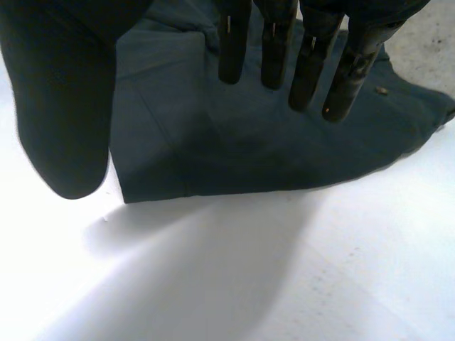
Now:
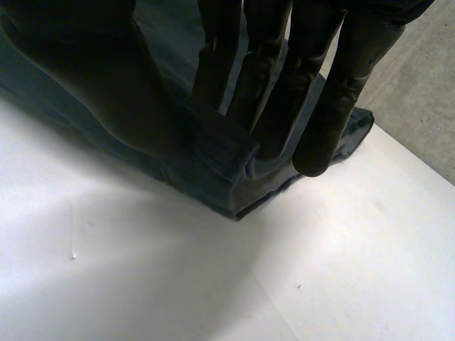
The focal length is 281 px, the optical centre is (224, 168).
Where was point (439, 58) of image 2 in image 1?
out of view
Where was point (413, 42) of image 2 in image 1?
out of view
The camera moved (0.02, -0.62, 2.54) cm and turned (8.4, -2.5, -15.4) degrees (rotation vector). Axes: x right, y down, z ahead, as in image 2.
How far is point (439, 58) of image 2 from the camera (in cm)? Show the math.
In image 1: out of view, so can't triangulate
Depth by eye ≈ 51.0 cm
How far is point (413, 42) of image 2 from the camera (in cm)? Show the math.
In image 1: out of view, so can't triangulate
Depth by eye ≈ 53.6 cm
